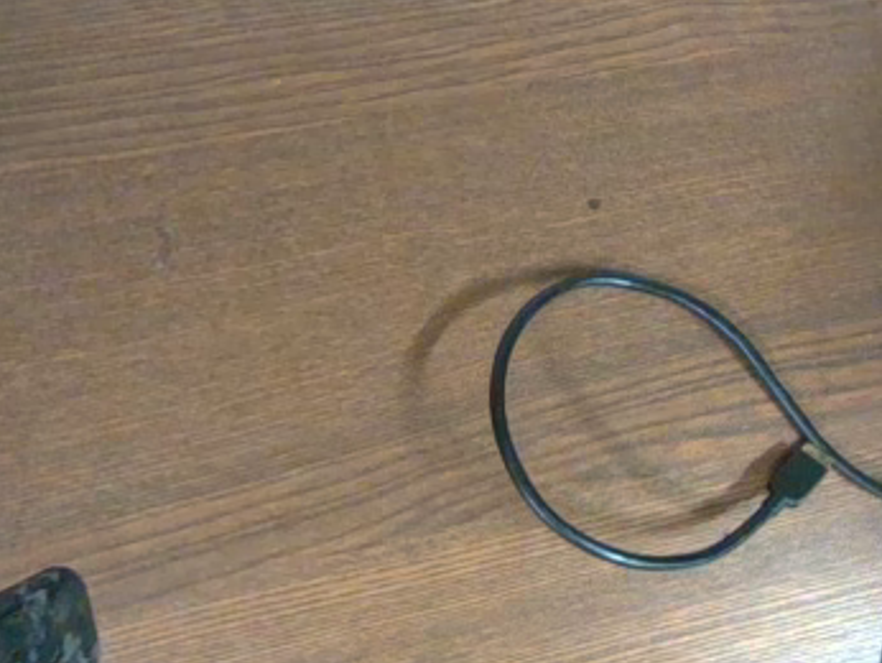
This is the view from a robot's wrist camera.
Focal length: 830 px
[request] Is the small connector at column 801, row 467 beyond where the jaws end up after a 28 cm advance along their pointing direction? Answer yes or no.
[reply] No.
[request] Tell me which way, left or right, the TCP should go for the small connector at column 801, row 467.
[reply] Right, as far as I can tell.
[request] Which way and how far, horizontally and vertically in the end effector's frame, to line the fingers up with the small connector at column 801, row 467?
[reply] The gripper should go 11.9 cm to the right and 12.4 cm down.
